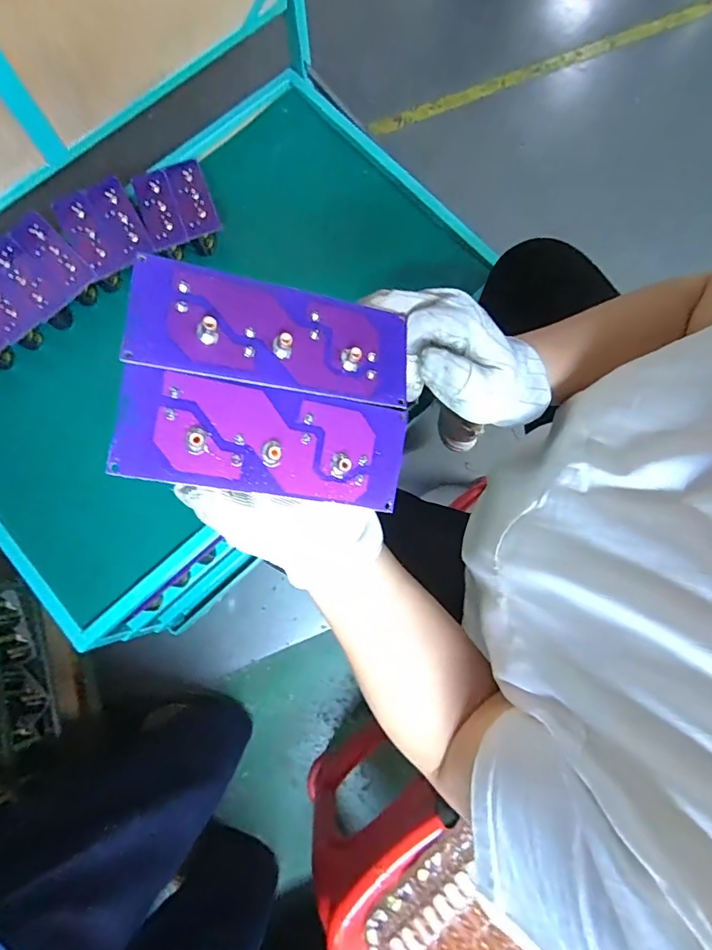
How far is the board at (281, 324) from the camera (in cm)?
23.4
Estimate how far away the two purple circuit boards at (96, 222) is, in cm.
72.1
